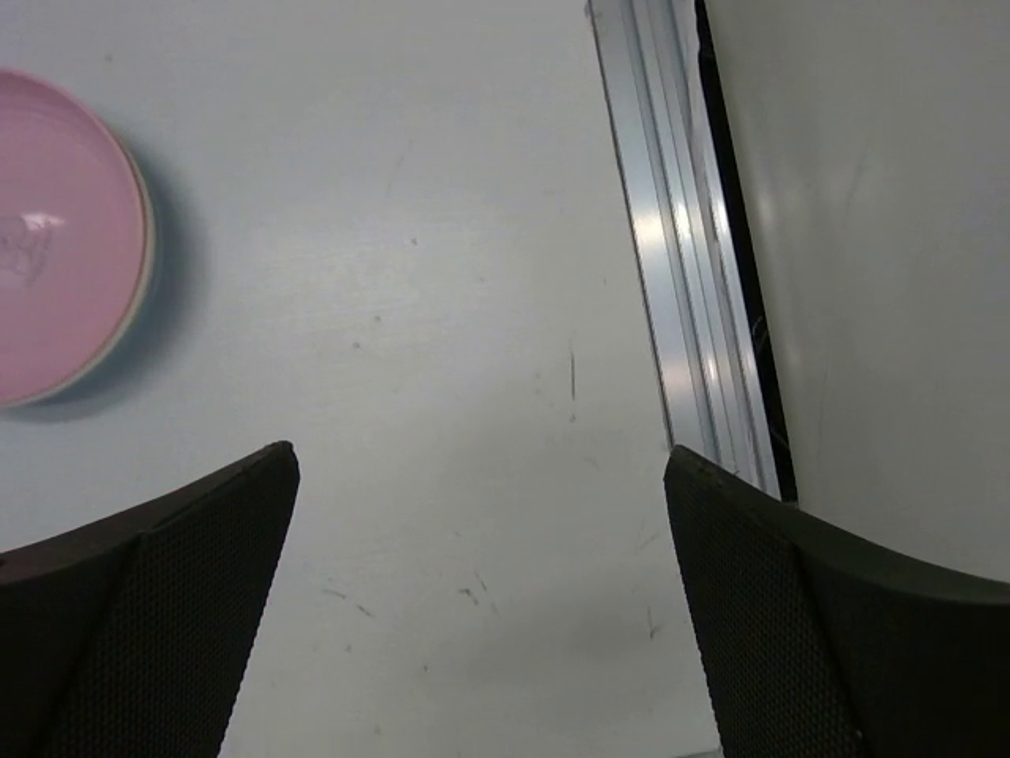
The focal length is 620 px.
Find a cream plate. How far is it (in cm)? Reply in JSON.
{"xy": [142, 261], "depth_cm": 36.8}
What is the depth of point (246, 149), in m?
0.411
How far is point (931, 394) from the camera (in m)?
0.290
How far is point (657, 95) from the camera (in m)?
0.423
